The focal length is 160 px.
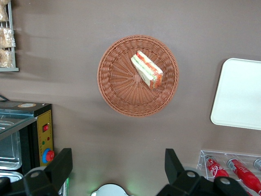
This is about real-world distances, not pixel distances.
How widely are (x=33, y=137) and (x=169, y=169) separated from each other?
1.870ft

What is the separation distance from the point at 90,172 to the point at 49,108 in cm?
34.2

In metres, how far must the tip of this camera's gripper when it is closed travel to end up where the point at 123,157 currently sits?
0.572

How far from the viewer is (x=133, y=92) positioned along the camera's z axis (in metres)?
0.625

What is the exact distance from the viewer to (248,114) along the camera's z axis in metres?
0.634

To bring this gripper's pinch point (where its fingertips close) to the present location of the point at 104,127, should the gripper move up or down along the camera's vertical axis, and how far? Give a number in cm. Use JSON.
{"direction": "down", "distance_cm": 6.4}

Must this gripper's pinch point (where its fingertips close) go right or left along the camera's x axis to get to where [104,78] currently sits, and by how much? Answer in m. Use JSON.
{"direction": "left", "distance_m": 0.090}

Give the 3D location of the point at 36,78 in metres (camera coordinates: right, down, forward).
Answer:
(-0.387, -0.087, 0.639)

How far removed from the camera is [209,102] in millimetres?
633

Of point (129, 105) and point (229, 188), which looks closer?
point (229, 188)

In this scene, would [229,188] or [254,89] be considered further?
[254,89]

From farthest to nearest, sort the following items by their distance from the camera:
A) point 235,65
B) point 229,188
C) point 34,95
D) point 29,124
point 34,95 > point 235,65 > point 29,124 > point 229,188

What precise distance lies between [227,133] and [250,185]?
190 mm

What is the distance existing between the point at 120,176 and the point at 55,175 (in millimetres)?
670

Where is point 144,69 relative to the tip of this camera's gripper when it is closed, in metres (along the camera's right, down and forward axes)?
(0.055, -0.152, 0.359)

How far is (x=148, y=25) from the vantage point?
581 mm

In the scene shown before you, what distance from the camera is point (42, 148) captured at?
1.975 ft

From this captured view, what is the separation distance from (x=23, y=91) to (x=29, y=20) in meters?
0.275

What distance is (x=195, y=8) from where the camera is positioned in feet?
1.845

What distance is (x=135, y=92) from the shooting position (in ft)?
2.050

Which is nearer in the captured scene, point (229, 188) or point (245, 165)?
point (229, 188)

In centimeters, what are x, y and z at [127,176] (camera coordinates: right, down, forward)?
(-2.1, 34.6, 71.8)

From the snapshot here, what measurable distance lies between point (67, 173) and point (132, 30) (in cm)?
55.6

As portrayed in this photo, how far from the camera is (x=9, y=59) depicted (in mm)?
599

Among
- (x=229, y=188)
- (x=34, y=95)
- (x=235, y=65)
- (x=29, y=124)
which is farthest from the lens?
(x=34, y=95)

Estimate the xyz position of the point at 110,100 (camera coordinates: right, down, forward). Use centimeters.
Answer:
(-7.9, 0.0, 59.6)

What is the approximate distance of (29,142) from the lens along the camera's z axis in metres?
0.547
